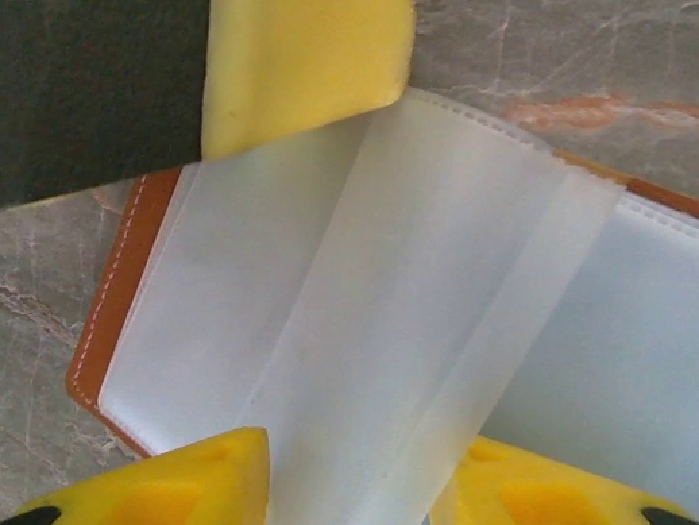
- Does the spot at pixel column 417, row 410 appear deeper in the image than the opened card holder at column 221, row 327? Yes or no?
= No.
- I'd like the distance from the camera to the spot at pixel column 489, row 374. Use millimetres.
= 100
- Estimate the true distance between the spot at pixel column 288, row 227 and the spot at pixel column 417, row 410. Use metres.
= 0.048
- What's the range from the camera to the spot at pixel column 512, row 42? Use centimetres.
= 10.0
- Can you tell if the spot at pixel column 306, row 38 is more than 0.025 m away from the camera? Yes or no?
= Yes.
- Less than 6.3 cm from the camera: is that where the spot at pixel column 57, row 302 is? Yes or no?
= No.
